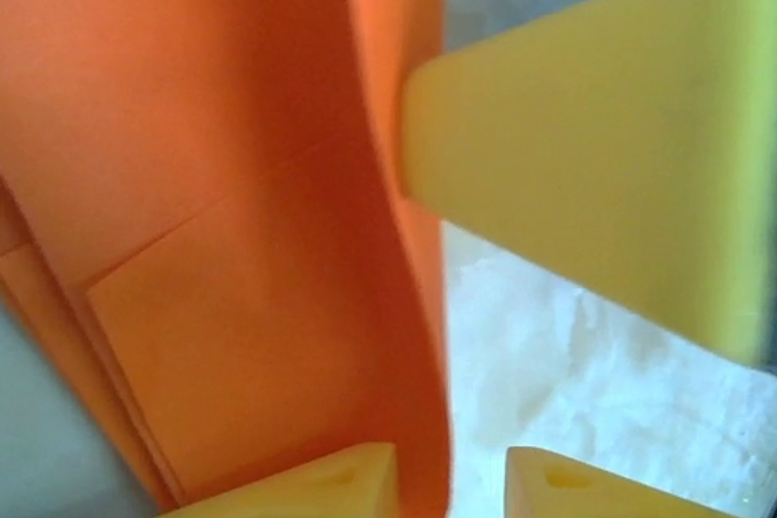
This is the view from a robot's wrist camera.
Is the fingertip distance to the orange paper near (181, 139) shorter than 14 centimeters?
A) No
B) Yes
B)

